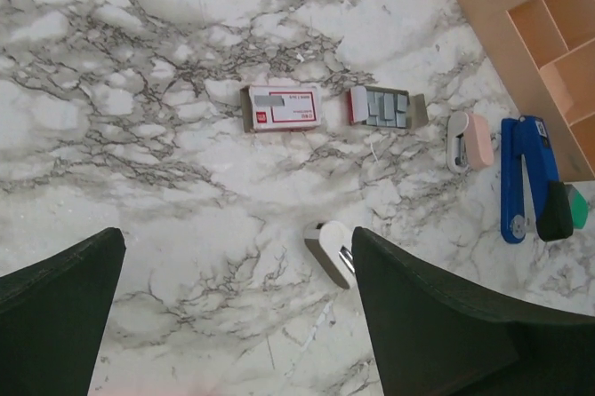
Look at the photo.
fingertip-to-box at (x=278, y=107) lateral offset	1.1 inches to the right
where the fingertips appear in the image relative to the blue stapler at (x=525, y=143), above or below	below
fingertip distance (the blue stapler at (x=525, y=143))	17.5 inches
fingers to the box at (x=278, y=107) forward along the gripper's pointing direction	7.3 inches
